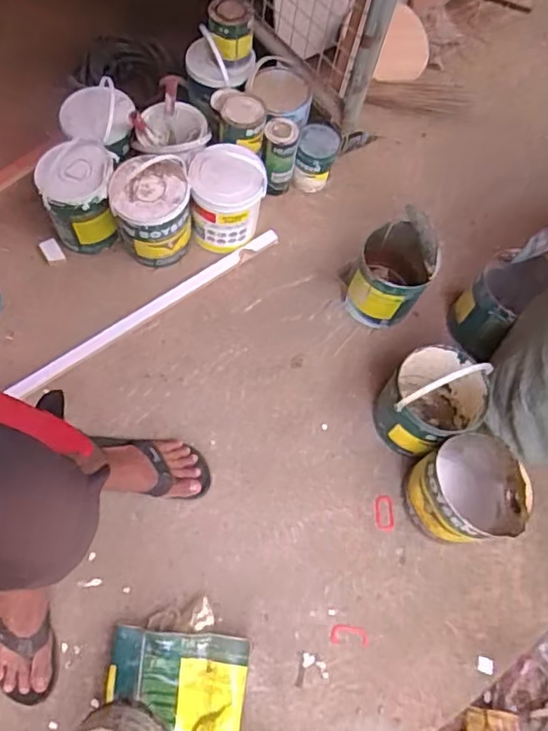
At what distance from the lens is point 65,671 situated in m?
1.10

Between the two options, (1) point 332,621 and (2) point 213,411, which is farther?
(2) point 213,411

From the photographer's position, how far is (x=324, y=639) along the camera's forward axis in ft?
3.83

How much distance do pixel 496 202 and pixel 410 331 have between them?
42.4cm

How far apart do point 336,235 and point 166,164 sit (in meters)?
0.48

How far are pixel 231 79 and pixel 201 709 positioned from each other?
1.28 metres

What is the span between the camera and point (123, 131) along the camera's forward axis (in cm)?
127.4

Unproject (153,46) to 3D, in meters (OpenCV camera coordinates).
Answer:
(-0.322, -0.857, 1.487)

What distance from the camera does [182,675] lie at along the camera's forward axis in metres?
1.09

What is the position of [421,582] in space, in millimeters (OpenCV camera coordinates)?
(265, 391, 1210)

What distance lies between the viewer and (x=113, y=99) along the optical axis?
128.3 centimetres

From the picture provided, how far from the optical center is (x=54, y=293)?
1.35 meters

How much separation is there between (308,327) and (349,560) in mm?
485

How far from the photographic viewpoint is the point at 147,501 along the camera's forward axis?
1209 mm

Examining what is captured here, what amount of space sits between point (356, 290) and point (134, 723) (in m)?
0.85

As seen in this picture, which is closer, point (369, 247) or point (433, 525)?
point (433, 525)

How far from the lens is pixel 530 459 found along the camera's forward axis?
1.22 meters

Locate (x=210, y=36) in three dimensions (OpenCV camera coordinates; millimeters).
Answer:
(-146, -767, 1300)

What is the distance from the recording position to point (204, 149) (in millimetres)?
1248

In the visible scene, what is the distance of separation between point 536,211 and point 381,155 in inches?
15.76

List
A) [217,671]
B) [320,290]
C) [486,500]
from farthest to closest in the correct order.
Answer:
1. [320,290]
2. [486,500]
3. [217,671]

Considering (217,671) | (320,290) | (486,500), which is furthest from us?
(320,290)

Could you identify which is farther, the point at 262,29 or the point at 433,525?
the point at 262,29
